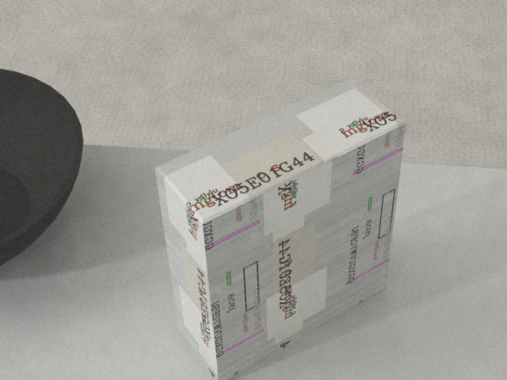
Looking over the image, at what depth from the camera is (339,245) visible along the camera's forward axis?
0.310m

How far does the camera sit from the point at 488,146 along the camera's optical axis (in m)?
1.452

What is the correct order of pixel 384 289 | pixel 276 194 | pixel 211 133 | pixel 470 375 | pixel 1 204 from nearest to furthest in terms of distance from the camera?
pixel 276 194 → pixel 470 375 → pixel 384 289 → pixel 1 204 → pixel 211 133

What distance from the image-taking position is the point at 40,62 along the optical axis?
1643mm

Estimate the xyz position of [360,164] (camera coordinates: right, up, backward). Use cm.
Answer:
(3.4, 0.8, -28.7)

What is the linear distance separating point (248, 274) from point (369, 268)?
0.062m

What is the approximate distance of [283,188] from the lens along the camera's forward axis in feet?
0.890

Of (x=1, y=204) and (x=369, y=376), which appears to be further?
(x=1, y=204)

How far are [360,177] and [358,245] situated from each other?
1.37 inches

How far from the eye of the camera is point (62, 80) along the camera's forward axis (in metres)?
1.604

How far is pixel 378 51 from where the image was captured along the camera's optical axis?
1638 millimetres

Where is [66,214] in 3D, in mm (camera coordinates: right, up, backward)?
(-80, -11, -382)

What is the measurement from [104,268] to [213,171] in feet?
0.349

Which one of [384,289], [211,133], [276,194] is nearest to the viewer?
[276,194]

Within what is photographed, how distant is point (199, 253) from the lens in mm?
274

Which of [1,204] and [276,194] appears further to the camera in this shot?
[1,204]

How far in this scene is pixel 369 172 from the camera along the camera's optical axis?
0.292 m

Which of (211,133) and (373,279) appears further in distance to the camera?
(211,133)

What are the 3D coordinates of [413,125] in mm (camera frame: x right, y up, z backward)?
(267, 107, -1493)

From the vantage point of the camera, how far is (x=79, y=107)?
5.087ft

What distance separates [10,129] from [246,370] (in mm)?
158

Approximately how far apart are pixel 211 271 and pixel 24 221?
129mm

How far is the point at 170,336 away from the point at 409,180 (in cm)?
12.7
